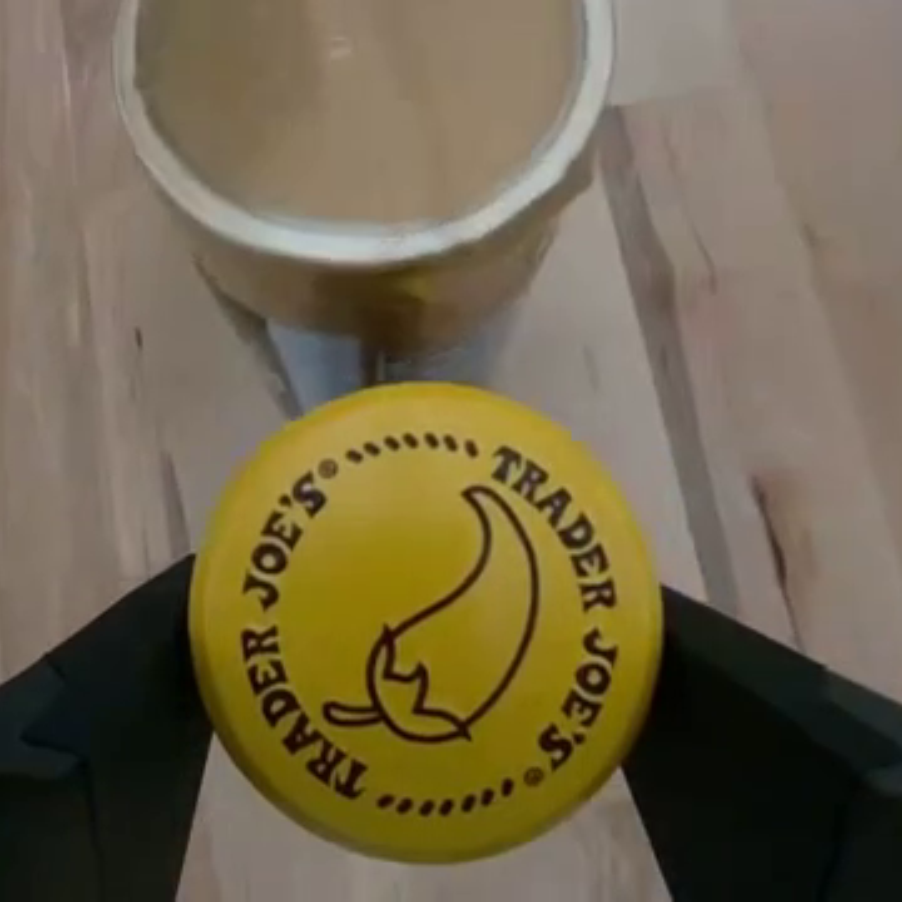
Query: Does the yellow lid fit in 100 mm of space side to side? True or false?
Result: True.
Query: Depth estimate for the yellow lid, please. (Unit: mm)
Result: 79 mm.
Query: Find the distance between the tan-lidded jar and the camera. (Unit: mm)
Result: 94 mm.
